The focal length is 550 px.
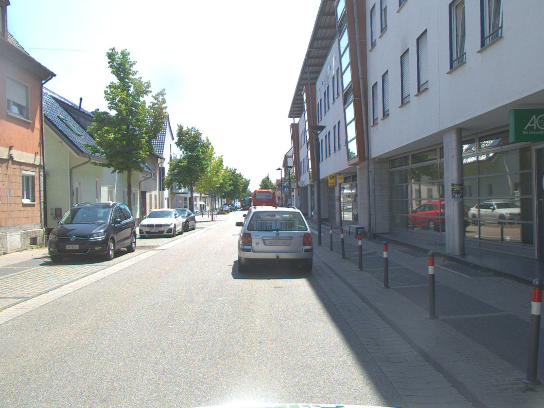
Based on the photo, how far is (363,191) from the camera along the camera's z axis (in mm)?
23748

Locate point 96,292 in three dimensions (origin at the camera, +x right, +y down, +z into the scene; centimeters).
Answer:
(-327, 158, 1025)

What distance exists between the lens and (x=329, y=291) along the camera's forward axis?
9.63 metres

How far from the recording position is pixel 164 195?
56010 mm

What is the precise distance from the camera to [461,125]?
12922mm

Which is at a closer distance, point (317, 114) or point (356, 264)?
point (356, 264)

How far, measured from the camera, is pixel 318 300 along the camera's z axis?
8.67 meters

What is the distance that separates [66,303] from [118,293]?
1.03m

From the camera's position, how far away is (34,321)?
7852mm

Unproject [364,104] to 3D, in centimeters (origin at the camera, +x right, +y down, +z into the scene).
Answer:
(366, -372, 2158)

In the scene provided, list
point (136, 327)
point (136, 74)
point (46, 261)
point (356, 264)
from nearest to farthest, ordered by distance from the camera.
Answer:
1. point (136, 327)
2. point (356, 264)
3. point (46, 261)
4. point (136, 74)

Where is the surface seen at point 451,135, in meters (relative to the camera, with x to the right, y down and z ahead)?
(4.25, -1.56, 13.05)

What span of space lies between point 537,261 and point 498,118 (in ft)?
10.1

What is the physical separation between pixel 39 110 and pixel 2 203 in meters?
5.13

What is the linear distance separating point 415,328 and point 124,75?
17.9m

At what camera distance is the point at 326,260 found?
15.0 metres

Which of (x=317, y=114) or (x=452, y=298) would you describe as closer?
(x=452, y=298)

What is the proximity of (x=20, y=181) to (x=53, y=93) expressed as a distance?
1523 centimetres

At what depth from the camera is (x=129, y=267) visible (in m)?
14.7

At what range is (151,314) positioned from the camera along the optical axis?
26.0 ft

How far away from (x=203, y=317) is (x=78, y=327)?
1621 mm

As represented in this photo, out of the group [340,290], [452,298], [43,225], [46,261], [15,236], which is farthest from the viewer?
[43,225]

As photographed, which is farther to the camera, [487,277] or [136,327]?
[487,277]
